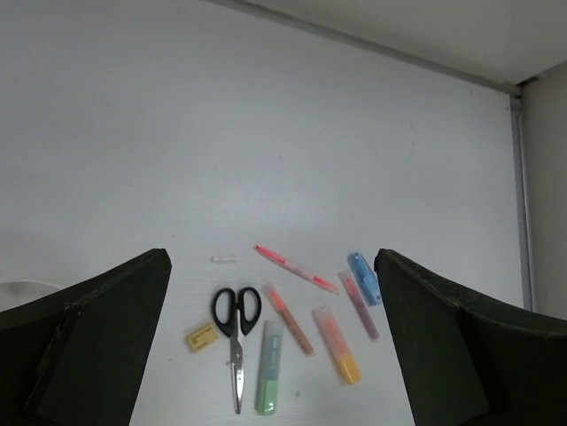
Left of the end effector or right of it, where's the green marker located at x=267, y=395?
Left!
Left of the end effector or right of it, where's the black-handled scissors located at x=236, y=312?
Left!
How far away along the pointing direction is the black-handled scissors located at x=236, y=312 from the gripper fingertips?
10 cm ahead.
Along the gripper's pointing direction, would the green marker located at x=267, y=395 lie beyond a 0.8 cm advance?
yes
